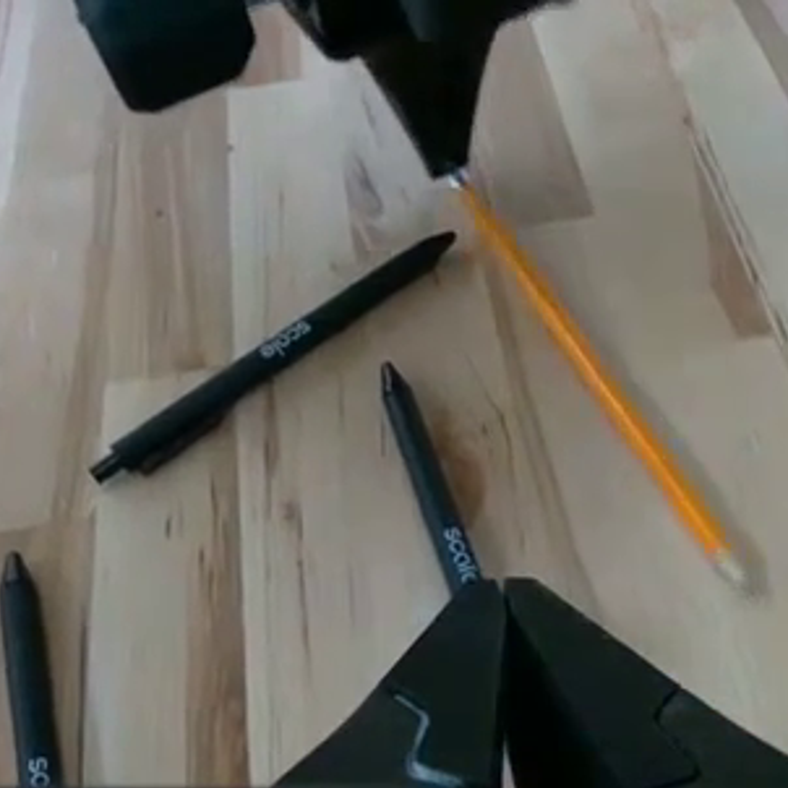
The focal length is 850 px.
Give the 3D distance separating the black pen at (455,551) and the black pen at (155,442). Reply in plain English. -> It's about 101 millimetres.
